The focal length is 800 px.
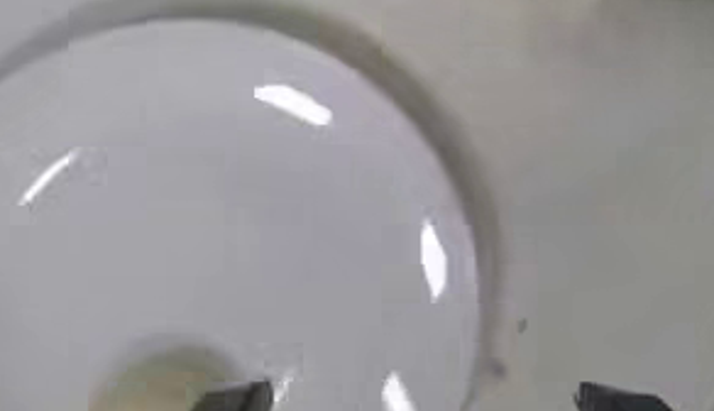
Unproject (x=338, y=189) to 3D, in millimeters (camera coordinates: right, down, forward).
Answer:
(-10, -9, 457)

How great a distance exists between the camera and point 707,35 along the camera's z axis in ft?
1.613

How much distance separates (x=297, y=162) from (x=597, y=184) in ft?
0.608

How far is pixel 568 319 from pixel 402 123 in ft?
0.532

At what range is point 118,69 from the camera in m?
0.427

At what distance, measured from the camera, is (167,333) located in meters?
0.452

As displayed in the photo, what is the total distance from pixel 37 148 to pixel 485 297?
265 mm

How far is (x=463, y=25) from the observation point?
46.6 cm

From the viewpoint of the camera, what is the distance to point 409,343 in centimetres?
47.1

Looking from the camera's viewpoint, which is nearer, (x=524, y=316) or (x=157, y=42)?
(x=157, y=42)

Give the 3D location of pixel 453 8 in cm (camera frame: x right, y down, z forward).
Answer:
(5.7, -11.4, 46.5)

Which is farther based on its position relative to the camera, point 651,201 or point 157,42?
point 651,201

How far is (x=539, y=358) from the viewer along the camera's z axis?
0.490 m

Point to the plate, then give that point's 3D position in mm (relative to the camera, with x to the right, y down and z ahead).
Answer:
(211,218), at (-81, 7, 451)

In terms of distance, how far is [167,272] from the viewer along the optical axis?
449mm

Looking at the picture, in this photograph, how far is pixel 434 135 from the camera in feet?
1.539

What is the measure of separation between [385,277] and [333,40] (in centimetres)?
13.9
